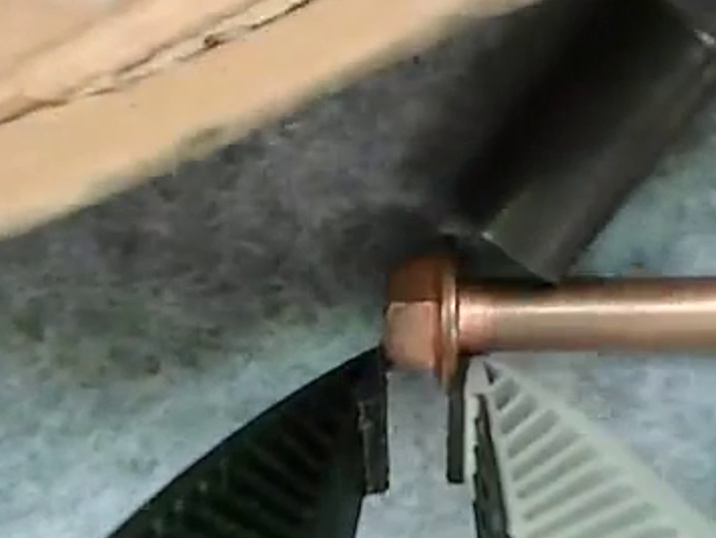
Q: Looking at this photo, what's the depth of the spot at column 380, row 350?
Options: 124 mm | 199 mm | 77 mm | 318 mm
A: 124 mm
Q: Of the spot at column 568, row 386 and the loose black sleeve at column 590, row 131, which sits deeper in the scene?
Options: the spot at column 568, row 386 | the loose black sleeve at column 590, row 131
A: the spot at column 568, row 386
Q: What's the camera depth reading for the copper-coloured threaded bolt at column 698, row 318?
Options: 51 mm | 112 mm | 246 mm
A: 112 mm
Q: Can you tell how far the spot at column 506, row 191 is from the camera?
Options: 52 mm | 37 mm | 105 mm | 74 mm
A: 105 mm
